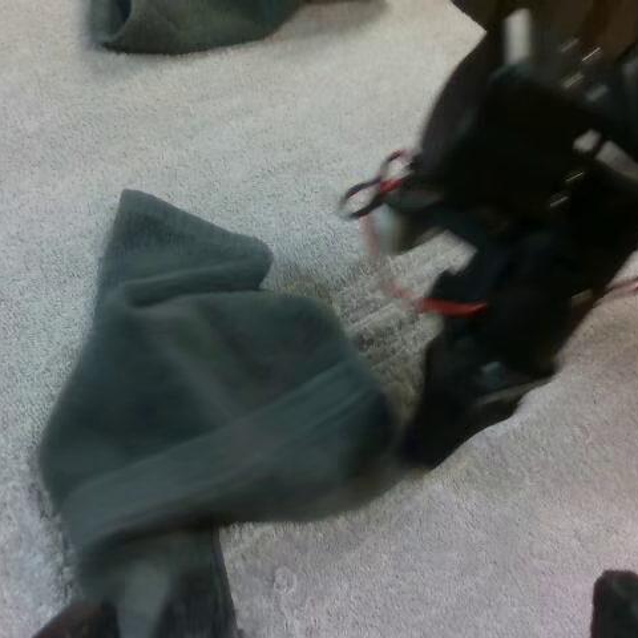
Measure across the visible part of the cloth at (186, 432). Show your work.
Physical size ≈ 16.3 cm
Edges: (63, 392), (372, 494)
Apparent size = √((372 - 63)² + (494 - 392)²) = 325 px
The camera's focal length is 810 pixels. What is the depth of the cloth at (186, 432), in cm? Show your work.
Depth = focal length × physical size / apparent size = 810 × 16.3 / 325 = 40.6 cm
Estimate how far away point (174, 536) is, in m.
0.371
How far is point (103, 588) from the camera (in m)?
0.350
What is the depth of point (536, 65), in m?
0.291
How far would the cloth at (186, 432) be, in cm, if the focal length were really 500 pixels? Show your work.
Depth = focal length × physical size / apparent size = 500 × 16.3 / 325 = 25.1 cm
